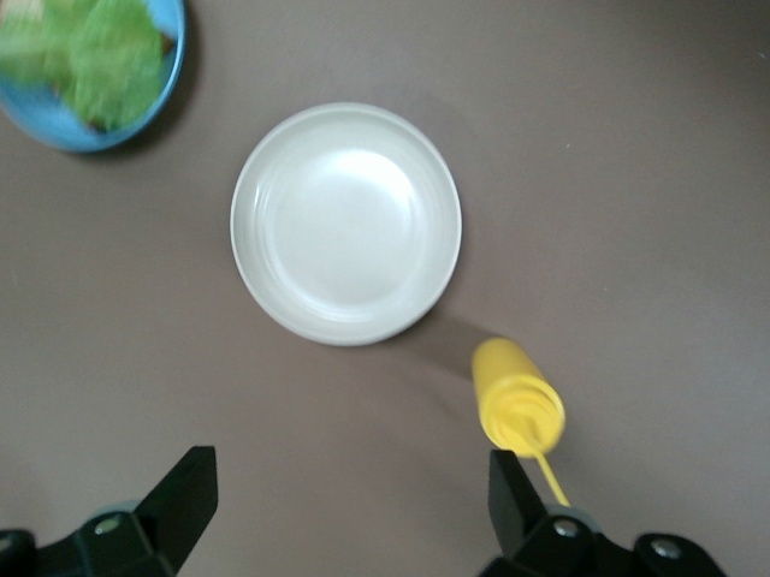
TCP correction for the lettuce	Left: 23.3 centimeters; up: 23.3 centimeters
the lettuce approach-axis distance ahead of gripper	25.4 centimeters
